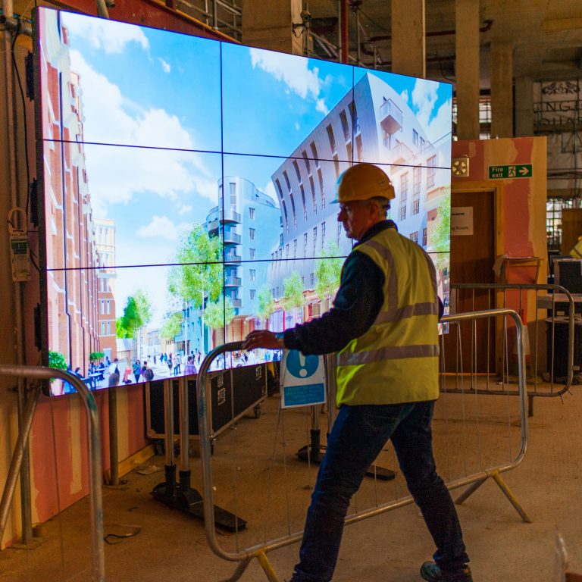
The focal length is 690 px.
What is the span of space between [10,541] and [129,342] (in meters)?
1.25

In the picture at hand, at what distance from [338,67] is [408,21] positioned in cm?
335

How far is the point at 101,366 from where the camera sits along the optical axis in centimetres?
372

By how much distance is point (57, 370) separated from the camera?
8.62 feet

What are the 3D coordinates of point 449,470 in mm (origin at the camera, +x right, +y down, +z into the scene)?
(1142, 1289, 4984)

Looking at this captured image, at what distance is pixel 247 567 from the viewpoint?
3.50 metres

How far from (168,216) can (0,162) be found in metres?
0.93

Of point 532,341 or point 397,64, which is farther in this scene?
point 532,341

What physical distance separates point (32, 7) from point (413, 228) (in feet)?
10.5

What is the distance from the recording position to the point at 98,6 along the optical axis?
418cm

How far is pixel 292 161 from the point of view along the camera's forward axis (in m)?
4.71

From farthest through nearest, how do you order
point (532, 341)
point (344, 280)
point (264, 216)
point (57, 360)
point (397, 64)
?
1. point (532, 341)
2. point (397, 64)
3. point (264, 216)
4. point (57, 360)
5. point (344, 280)

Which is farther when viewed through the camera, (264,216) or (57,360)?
(264,216)

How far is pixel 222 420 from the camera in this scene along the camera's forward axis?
18.5 ft

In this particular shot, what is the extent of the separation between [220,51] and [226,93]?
25 centimetres

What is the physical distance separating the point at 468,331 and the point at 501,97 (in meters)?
7.83

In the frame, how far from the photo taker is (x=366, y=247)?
8.98 ft

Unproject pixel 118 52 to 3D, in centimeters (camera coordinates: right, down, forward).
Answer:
(-91, -126, 368)

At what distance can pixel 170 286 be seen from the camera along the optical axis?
13.0 feet

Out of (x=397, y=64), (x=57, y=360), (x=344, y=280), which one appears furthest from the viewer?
(x=397, y=64)

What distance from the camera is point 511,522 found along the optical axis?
13.4 ft

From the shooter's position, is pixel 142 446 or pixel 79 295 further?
pixel 142 446

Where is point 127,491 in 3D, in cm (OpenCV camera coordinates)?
(-111, 136, 470)
